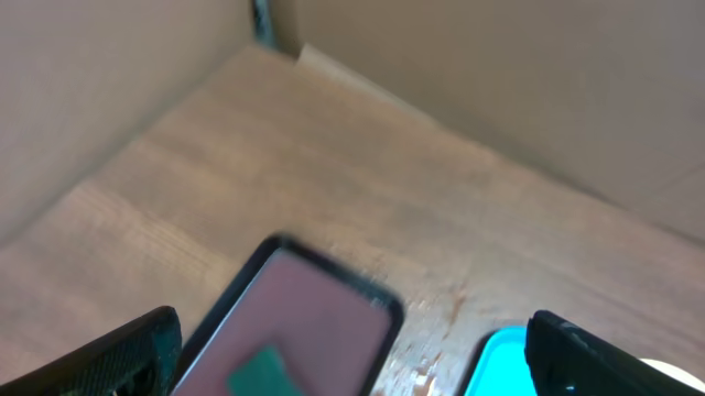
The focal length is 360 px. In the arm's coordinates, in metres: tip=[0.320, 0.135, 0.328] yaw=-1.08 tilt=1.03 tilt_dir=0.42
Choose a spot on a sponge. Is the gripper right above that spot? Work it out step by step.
Sponge: at (264, 373)
Spot straight below the gripper: below the image
Offset right in the image ≈ -0.054 m
Offset up in the image ≈ 0.024 m
Image right, in the arm's axes = (cos(yaw), sin(yaw)) = (cos(-1.08), sin(-1.08)) = (0.471, -0.882)
Image up, in the arm's axes = (-sin(yaw), cos(yaw)) = (0.882, 0.471)
Move = offset right × image right + offset up × image up = -0.054 × (0.471, -0.882) + 0.024 × (0.882, 0.471) = (-0.004, 0.059) m
Goal = tip + move = (0.320, 0.135) + (-0.004, 0.059) = (0.316, 0.194) m
Length of the move = √((-0.004)² + 0.059²) = 0.059 m
Lined up (within 0.02 m)? 0.059 ≥ 0.02, so no
